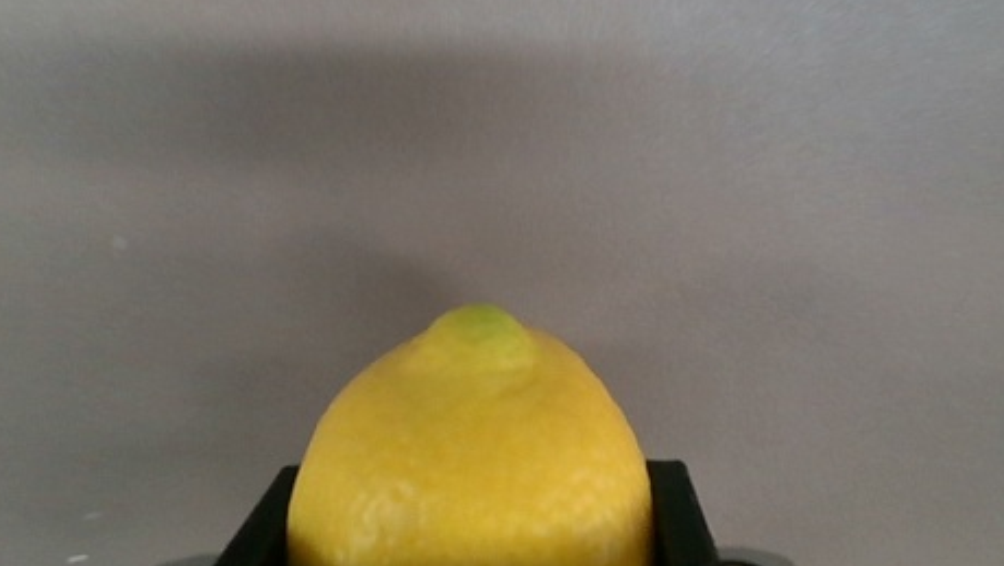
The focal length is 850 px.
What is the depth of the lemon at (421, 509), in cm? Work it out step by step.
Real size ≈ 5.8 cm
Edge pixels: (291, 509), (649, 509)
Size in the image = 649 − 291 = 358 px
Distance from the camera = focal length × real size / size in the image = 850 × 5.8 / 358 = 13.8 cm
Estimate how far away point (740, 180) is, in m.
0.21
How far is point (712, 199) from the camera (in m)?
0.21
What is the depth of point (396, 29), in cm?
21.0
